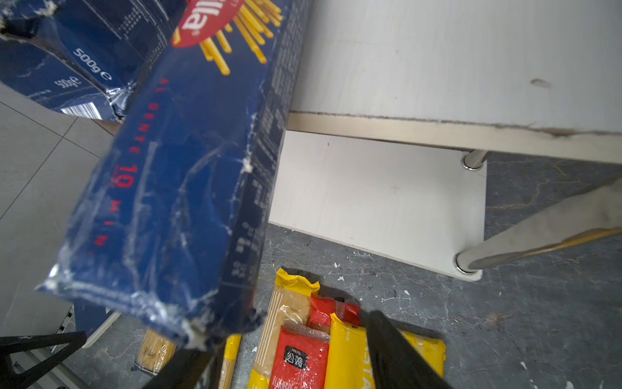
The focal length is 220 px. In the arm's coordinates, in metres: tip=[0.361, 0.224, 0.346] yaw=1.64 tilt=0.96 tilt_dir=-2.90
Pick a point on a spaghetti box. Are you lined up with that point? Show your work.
Spaghetti box: pixel (81, 50)
Where the gripper would land, going straight down: (340, 313)
Gap right in the picture ~ -0.110 m
Gap up in the picture ~ 0.127 m
Picture right, in the arm's axes = (cos(yaw), sin(yaw)) = (cos(1.64), sin(1.64)) = (-0.069, 0.998)
Picture up, in the arm's axes = (-sin(yaw), cos(yaw)) = (-0.998, -0.069)
Move = gap right * picture right + gap up * picture up = -0.110 * (-0.069, 0.998) + 0.127 * (-0.998, -0.069) = (-0.119, -0.119) m
Goal = tip + move = (0.361, 0.224) + (-0.119, -0.119) = (0.242, 0.105) m
Distance to move = sqrt((-0.119)**2 + (-0.119)**2) = 0.168 m
Lined up (within 0.02 m)? 0.168 >= 0.02, so no
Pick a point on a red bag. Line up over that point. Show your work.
Red bag: pixel (301, 358)
Where the gripper would land, going straight down: (340, 313)
Gap right in the picture ~ -0.064 m
Gap up in the picture ~ -0.058 m
Picture right, in the arm's axes = (cos(yaw), sin(yaw)) = (cos(1.64), sin(1.64)) = (-0.069, 0.998)
Picture up, in the arm's axes = (-sin(yaw), cos(yaw)) = (-0.998, -0.069)
Move = gap right * picture right + gap up * picture up = -0.064 * (-0.069, 0.998) + (-0.058) * (-0.998, -0.069) = (0.062, -0.060) m
Goal = tip + move = (0.361, 0.224) + (0.062, -0.060) = (0.423, 0.164) m
Distance to move = sqrt(0.062**2 + (-0.060)**2) = 0.086 m
Lined up already (within 0.02 m)? 0.086 >= 0.02, so no
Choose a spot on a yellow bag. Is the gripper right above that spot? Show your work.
Yellow bag: pixel (348, 368)
Where the gripper would land, going straight down: (340, 313)
Gap right in the picture ~ 0.006 m
Gap up in the picture ~ -0.067 m
Picture right, in the arm's axes = (cos(yaw), sin(yaw)) = (cos(1.64), sin(1.64)) = (-0.069, 0.998)
Picture up, in the arm's axes = (-sin(yaw), cos(yaw)) = (-0.998, -0.069)
Move = gap right * picture right + gap up * picture up = 0.006 * (-0.069, 0.998) + (-0.067) * (-0.998, -0.069) = (0.066, 0.011) m
Goal = tip + move = (0.361, 0.224) + (0.066, 0.011) = (0.427, 0.235) m
Distance to move = sqrt(0.066**2 + 0.011**2) = 0.067 m
Lined up (within 0.02 m)? 0.067 >= 0.02, so no
